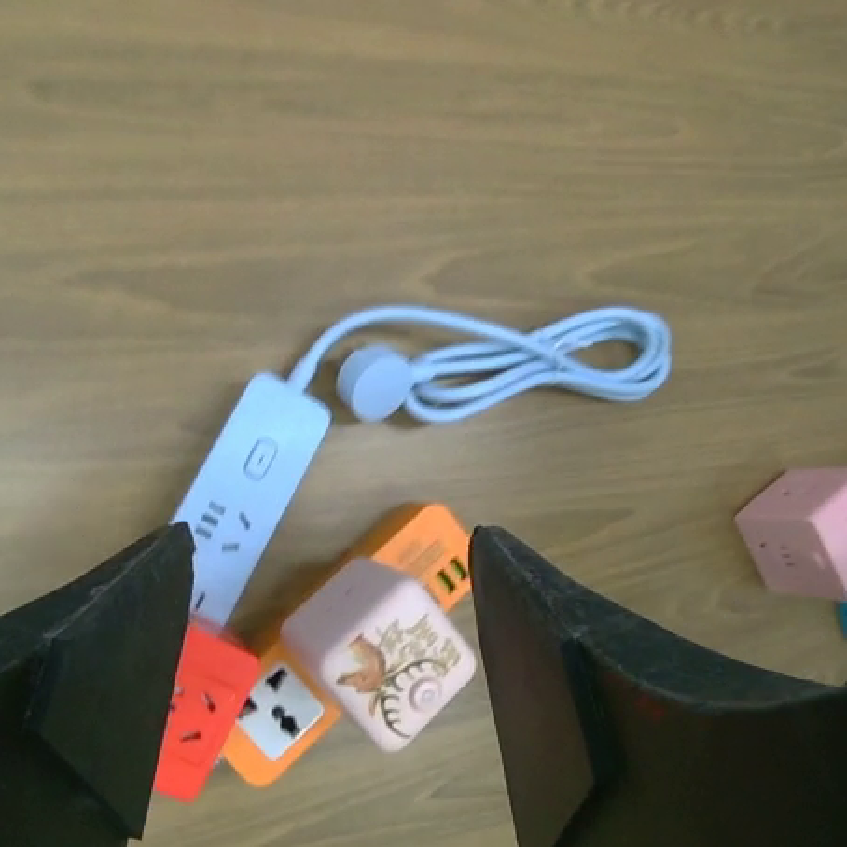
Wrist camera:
**Question:** If you read the photo like a line of English text, does the light blue power strip come after or before the middle?
**Answer:** Before.

**Question:** From the camera's view, which side of the red cube located at (202,709) should you push, right or left, to slide it toward the deer drawing?
**Answer:** Left.

**Question:** Swinging the camera right or left: which one points it more away from the light blue power strip?
**Answer:** Right.

**Question:** If you cropped rows off the bottom of the photo one at a time, which of the light blue power strip or the red cube located at (202,709) would disappear first?
**Answer:** The red cube.

**Question:** If the red cube located at (202,709) were knocked directly away from the deer drawing, would it slide toward the right or left edge of the picture?
**Answer:** Left.

